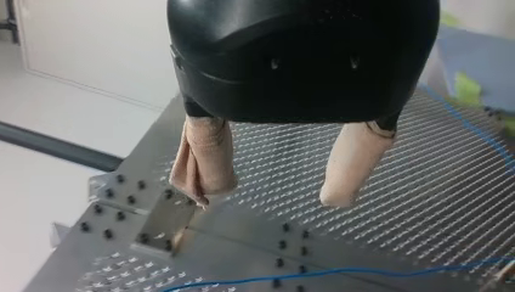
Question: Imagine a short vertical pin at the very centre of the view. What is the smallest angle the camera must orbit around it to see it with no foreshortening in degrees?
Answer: 36

